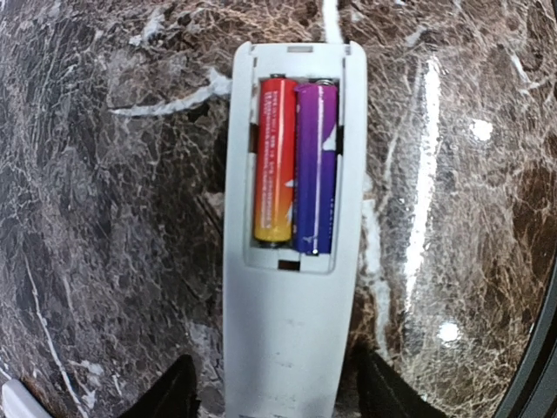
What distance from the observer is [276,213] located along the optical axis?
0.077 metres

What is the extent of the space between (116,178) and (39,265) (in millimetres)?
73

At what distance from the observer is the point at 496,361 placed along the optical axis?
0.084 metres

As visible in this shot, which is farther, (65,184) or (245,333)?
(65,184)

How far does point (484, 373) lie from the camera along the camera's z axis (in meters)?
0.085

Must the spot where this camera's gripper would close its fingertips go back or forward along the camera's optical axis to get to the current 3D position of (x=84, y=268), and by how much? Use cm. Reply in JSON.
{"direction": "forward", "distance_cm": 2.1}

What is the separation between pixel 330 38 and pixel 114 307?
13.4 cm

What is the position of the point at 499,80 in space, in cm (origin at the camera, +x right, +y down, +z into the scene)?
(8.0, -4.5, 7.6)

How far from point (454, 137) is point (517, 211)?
0.036 meters

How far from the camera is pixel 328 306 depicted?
7.6 cm

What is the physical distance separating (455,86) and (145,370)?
16.6cm

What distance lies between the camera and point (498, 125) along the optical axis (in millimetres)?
78

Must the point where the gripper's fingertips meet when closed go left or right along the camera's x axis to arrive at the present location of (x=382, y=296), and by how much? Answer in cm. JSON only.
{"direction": "right", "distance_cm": 3.4}

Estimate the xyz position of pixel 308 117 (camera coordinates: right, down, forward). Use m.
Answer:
(0.010, -0.023, 0.073)

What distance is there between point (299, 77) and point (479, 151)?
0.063 meters

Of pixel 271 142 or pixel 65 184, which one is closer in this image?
pixel 271 142

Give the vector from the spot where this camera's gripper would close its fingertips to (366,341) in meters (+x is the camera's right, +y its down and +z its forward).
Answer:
(0.031, -0.008, 0.001)

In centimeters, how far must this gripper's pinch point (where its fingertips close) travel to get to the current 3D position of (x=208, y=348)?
2.9

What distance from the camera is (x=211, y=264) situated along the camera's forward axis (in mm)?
101

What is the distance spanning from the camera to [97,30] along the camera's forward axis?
4.05 inches

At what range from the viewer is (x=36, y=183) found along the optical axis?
11.6 cm

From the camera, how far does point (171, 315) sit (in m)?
0.106

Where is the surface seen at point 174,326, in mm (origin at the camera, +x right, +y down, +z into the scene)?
(-38, 46, 107)
